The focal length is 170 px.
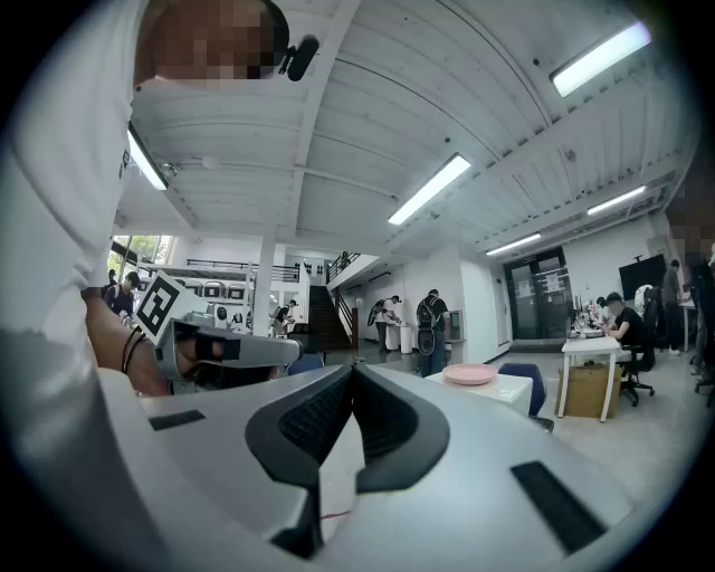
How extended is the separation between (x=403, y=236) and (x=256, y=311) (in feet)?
10.020

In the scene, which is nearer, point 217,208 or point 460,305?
point 217,208

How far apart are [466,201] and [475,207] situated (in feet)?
0.908

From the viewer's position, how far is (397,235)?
11.184 ft

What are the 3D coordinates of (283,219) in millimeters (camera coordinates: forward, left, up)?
(2741, 1317, 1128)

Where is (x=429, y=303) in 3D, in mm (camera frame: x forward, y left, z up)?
(3065, -1383, -391)

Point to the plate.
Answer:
(470, 375)

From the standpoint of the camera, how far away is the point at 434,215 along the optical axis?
2.066 meters

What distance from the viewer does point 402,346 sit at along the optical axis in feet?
13.969

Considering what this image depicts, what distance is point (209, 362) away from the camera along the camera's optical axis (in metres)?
0.112

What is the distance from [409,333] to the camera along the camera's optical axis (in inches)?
166.07

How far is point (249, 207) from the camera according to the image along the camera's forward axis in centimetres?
229.7

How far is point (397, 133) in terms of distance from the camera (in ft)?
4.273

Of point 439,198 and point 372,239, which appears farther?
point 372,239

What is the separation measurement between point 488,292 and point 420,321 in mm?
2281

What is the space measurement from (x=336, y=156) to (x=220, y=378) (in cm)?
208.8

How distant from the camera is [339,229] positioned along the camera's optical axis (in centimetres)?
316.7

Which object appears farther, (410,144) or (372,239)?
(372,239)
